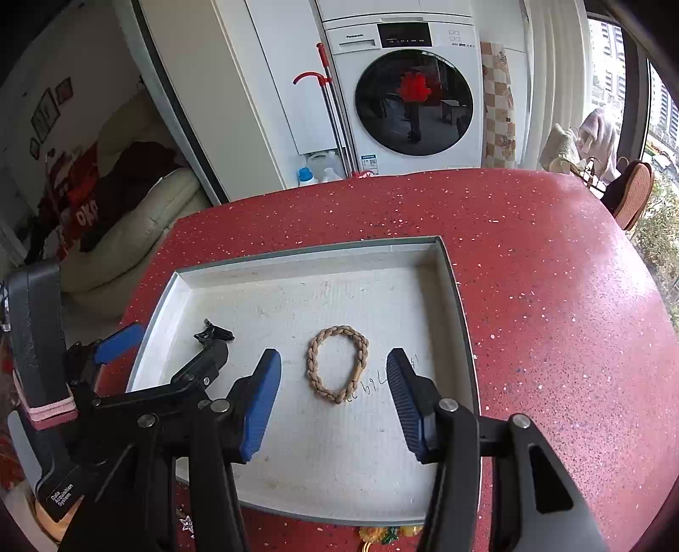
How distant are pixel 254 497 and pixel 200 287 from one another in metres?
0.237

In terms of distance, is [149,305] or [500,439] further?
[149,305]

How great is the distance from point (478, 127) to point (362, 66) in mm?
554

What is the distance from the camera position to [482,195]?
282 mm

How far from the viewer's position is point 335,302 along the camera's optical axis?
0.232 m

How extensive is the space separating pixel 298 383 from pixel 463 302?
152mm

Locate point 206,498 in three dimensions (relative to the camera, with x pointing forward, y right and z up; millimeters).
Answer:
(40, -29, -48)

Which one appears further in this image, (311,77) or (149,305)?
(311,77)

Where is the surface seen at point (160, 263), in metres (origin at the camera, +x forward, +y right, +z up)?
(0.365, -0.285, 0.045)

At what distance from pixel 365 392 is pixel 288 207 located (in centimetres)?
27.7

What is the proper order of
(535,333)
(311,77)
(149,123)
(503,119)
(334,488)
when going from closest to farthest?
(334,488) → (535,333) → (311,77) → (503,119) → (149,123)

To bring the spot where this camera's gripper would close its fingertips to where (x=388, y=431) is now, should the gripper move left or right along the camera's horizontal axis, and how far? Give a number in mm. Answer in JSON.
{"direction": "right", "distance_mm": 37}

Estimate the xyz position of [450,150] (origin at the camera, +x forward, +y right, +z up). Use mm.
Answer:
(957, 526, 622)

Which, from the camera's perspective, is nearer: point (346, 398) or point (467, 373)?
point (467, 373)

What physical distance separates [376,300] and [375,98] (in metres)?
0.994

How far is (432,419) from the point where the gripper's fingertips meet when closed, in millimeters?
66

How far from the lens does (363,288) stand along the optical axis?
0.768 ft

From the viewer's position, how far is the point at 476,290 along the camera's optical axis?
0.682 feet

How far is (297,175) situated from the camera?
1112 mm

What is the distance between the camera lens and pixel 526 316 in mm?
179

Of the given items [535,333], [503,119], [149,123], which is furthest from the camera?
[149,123]

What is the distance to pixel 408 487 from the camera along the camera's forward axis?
12.9cm

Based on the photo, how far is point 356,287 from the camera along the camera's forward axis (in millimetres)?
237

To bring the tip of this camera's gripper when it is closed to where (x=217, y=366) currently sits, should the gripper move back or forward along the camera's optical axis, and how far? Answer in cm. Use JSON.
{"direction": "forward", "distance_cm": 2.5}

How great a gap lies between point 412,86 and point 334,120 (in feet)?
1.209

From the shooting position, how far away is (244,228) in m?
0.353

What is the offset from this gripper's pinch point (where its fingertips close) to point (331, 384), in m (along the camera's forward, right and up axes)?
(0.056, -0.002, -0.034)
